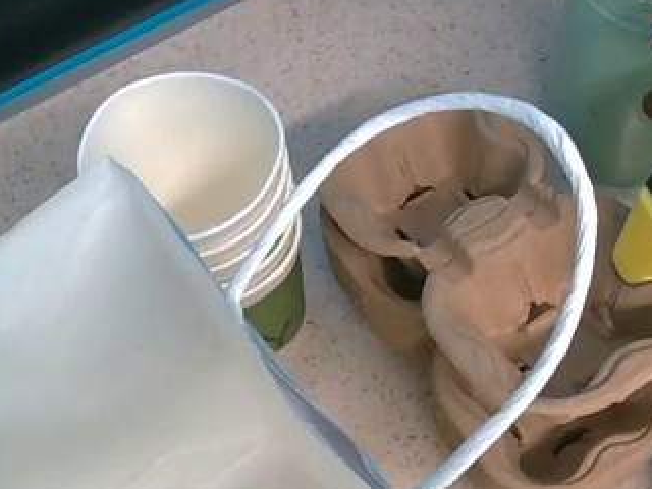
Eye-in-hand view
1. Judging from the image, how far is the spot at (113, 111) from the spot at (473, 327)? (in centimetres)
18.9 centimetres.
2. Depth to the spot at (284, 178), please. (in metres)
0.360 metres.
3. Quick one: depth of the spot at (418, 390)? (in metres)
0.463 metres.
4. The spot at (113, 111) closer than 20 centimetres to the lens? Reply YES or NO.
NO.
